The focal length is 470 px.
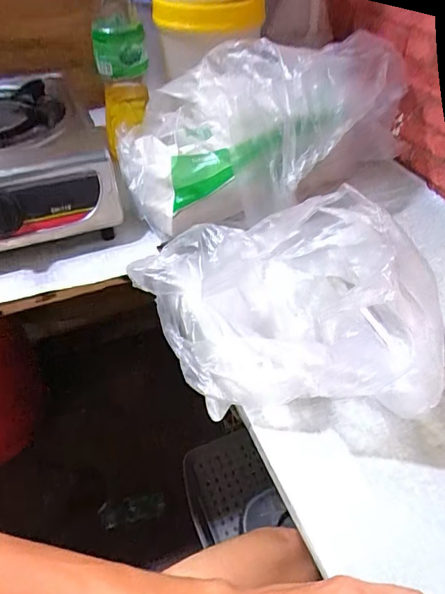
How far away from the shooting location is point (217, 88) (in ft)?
1.764

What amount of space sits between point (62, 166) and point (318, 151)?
0.319 metres

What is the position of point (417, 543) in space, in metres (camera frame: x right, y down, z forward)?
(0.154, 0.195, 0.370)

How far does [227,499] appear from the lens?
3.312 feet

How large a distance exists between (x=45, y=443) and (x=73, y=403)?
0.117 m

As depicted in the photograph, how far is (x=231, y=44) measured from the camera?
1.863ft

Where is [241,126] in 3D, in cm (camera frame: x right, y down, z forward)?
(2.3, -20.4, 56.1)

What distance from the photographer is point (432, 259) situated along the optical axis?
1.967 feet

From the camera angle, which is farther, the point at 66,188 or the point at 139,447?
the point at 139,447

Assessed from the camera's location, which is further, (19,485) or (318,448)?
(19,485)

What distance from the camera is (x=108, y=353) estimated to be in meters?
1.083

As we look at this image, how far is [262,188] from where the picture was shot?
0.609 m

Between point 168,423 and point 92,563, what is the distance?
83.0 centimetres

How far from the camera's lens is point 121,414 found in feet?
3.752

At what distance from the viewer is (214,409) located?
0.501 m

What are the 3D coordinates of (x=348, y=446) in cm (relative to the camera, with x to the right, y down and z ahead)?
(11.6, 13.7, 43.2)

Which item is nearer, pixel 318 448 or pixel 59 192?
pixel 318 448

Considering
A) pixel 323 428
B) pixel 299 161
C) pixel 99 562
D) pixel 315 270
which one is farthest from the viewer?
pixel 299 161

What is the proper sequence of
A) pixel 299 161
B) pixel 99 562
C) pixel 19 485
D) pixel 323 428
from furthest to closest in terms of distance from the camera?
pixel 19 485 > pixel 299 161 > pixel 323 428 > pixel 99 562

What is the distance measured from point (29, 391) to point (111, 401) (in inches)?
7.46

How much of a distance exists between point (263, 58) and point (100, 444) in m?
0.933

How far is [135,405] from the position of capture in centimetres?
114.0

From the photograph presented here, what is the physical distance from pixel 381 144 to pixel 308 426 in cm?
45.4
